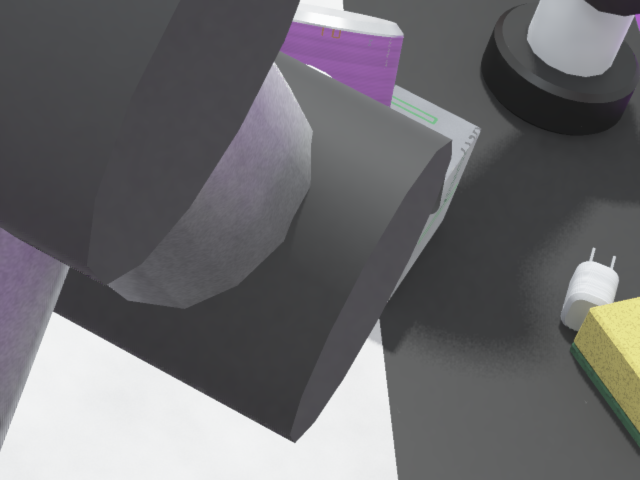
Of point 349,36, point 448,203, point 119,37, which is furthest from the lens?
point 448,203

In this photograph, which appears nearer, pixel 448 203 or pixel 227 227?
pixel 227 227

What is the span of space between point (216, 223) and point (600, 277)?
24.95 inches

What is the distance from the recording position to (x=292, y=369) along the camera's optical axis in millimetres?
613

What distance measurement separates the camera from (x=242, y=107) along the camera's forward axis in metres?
0.497

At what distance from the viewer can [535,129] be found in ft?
4.254

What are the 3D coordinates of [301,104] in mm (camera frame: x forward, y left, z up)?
(627, 6, 41)

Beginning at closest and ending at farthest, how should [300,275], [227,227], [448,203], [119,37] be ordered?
[119,37]
[227,227]
[300,275]
[448,203]

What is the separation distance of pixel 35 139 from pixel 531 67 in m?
0.895

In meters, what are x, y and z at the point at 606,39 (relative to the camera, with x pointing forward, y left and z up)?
(1.272, -0.177, 0.124)

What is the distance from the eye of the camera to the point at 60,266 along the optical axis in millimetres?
484

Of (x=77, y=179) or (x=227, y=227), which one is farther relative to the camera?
(x=227, y=227)

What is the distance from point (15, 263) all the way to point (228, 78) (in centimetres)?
6.4

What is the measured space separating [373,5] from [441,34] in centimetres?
4.8

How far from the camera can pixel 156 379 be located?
1059 millimetres

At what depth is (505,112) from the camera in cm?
130.1

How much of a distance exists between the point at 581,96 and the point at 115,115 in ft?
2.950

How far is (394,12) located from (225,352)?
754 millimetres

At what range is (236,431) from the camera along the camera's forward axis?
1048 millimetres

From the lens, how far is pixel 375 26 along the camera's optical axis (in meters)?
0.890

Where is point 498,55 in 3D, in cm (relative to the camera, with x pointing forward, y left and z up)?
(129.4, -11.2, 11.6)

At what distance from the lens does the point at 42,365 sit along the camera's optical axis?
104.5 centimetres
